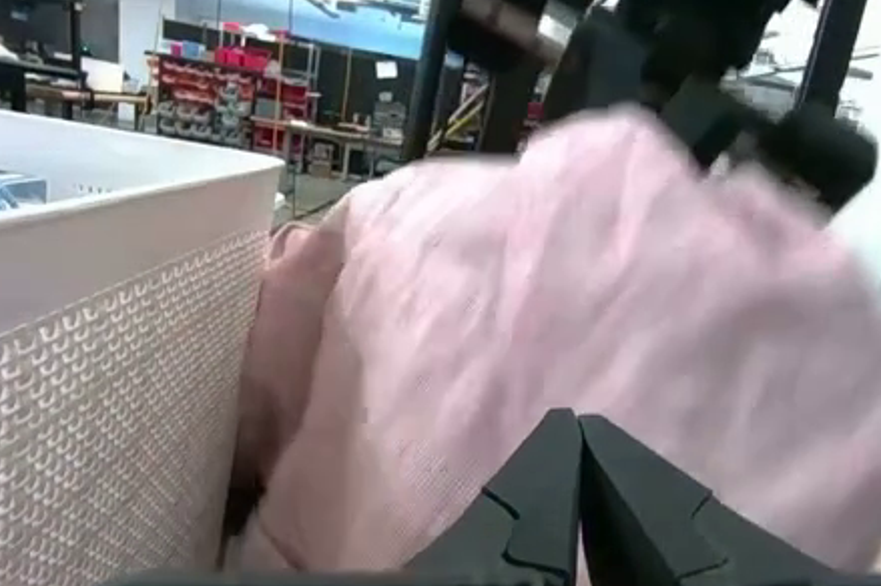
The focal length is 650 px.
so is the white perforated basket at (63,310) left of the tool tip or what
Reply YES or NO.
YES
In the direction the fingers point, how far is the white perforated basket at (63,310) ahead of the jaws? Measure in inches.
1.7 in
